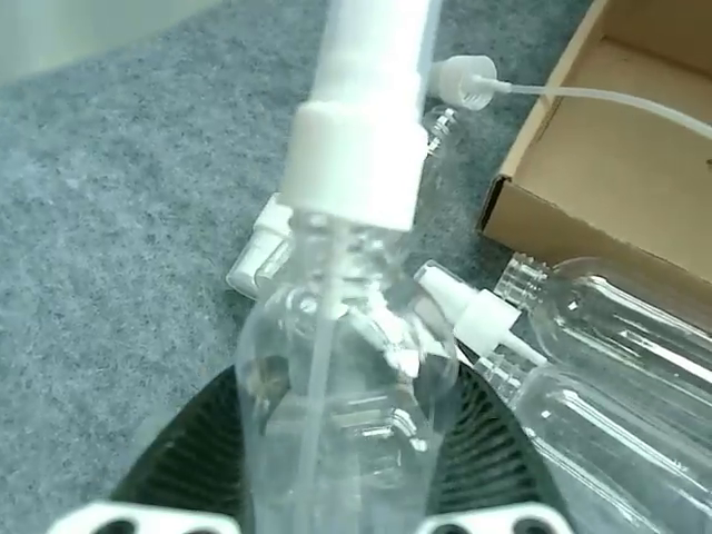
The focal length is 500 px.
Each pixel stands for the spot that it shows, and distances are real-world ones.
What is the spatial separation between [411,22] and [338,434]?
3.00 inches

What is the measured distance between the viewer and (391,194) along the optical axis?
0.074 meters

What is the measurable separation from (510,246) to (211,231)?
12.8 centimetres

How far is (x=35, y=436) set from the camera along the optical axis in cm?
18.1

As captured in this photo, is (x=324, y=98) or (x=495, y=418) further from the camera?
(x=495, y=418)

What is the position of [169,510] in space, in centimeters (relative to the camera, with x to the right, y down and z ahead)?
(-3.0, 3.6, 7.5)

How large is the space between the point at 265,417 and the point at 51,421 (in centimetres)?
12.8

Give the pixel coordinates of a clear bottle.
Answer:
(335, 335)

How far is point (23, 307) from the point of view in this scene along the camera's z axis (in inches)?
7.98

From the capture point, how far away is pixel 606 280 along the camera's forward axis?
17.6 centimetres

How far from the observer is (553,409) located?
6.58 inches

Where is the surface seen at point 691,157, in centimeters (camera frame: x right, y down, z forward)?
(15.3, -5.2, 23.8)

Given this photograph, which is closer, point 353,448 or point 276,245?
point 353,448

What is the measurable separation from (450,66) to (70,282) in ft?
0.614

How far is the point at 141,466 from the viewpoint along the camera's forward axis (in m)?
0.082

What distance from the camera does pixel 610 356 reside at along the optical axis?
0.178 m

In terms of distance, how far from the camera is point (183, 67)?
26.3 centimetres
